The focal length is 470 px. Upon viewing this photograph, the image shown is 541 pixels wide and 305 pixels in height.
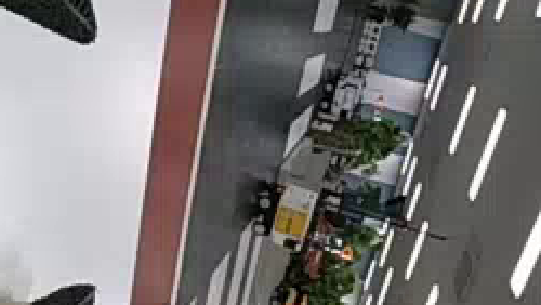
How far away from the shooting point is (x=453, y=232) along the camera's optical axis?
672.6 cm

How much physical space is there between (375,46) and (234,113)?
36.627ft

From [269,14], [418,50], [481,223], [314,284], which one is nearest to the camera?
[269,14]

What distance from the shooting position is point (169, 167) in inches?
118.30

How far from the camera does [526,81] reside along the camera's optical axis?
17.624 feet

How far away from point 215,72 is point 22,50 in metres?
3.07

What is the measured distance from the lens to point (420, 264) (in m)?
7.97

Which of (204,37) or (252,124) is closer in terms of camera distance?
(204,37)

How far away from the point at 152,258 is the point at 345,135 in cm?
640.8

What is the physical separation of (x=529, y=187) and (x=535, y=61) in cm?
174.0

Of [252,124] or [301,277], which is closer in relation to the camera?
[252,124]

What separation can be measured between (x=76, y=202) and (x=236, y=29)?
10.511 ft

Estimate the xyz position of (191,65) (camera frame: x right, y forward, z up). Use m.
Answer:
(-0.481, 2.889, 0.528)

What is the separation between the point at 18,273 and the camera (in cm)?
39.5

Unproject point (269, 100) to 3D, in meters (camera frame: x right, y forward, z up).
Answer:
(-0.011, 5.115, 0.562)

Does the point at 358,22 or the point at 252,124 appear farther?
the point at 358,22

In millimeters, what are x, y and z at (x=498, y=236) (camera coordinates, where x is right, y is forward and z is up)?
(2404, 4836, -890)

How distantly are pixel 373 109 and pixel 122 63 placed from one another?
14.98 metres

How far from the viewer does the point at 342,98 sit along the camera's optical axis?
932.7 centimetres

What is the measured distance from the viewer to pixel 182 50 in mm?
2704

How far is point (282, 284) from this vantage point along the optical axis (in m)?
10.40

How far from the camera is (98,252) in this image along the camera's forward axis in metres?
0.51

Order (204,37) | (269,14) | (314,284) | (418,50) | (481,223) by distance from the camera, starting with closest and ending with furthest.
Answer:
(204,37) < (269,14) < (481,223) < (314,284) < (418,50)
